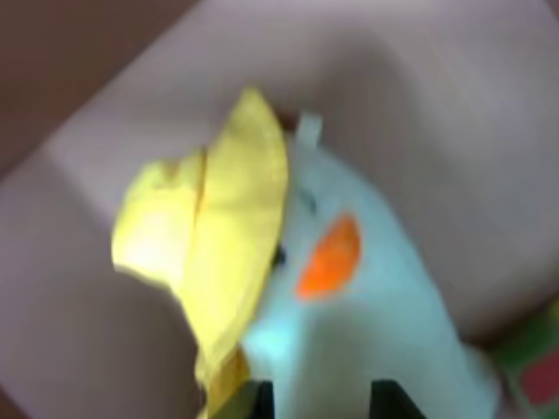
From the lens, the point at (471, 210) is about 144 millimetres away.
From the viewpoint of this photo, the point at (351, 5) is 140 millimetres away.
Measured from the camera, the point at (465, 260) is 146 millimetres away.
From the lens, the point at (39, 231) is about 159 millimetres away.
